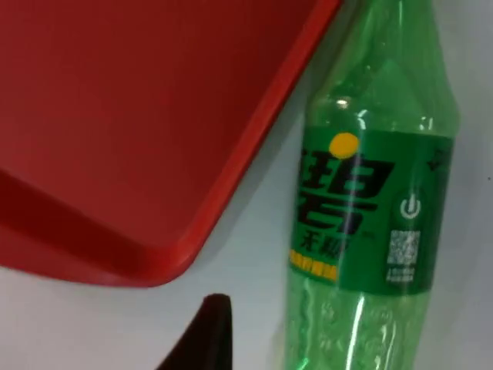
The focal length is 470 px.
Estimate the width of the green label: is it above 0.04 meters?
Options: No | Yes
Answer: Yes
Would a person carrying the green label over to the tray located at x=139, y=105 have to move it toward the right or the left side of the photo?
Options: left | right
Answer: left
To bring the bottle to the tray located at x=139, y=105, should the robot move it toward the left or the right side of the image?
Options: left | right
Answer: left
If you start at the tray located at x=139, y=105 and move toward the green label in the picture, do you go down or up?
Options: up | down
Answer: down
